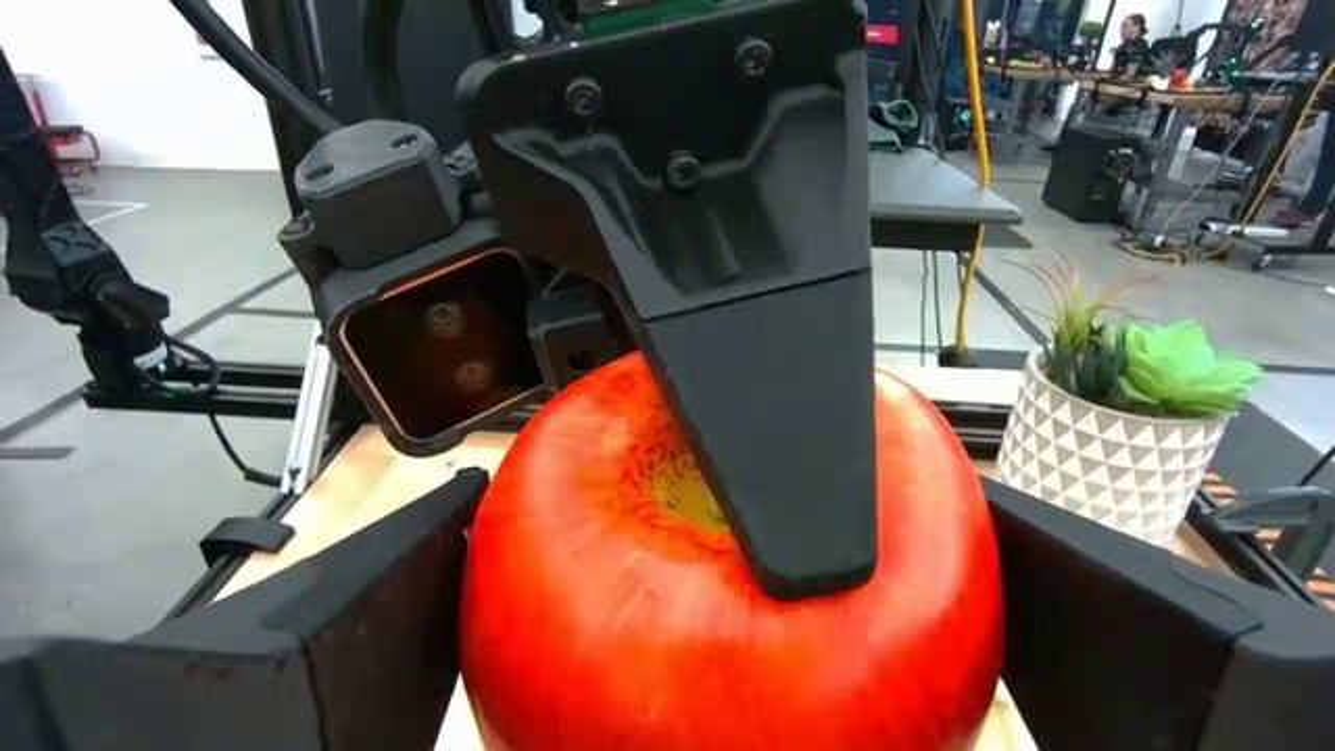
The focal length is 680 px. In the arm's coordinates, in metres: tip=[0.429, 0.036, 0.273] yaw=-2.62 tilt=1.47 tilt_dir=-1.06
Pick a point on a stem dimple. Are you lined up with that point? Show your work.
Stem dimple: at (666, 495)
Going straight down, the gripper lands at: (726, 495)
Error right in the picture ≈ -0.010 m
Error up in the picture ≈ -0.022 m
Picture right, in the arm's axes = (cos(yaw), sin(yaw)) = (cos(-2.62), sin(-2.62)) = (-0.867, -0.498)
Picture up, in the arm's axes = (-sin(yaw), cos(yaw)) = (0.498, -0.867)
Move = error right * picture right + error up * picture up = -0.010 * (-0.867, -0.498) + (-0.022) * (0.498, -0.867) = (-0.002, 0.024) m
New position = tip + move = (0.429, 0.036) + (-0.002, 0.024) = (0.427, 0.060) m
Distance to move = sqrt((-0.002)^2 + 0.024^2) = 0.024 m
Lined up (within 0.02 m)? 0.024 >= 0.02, so no
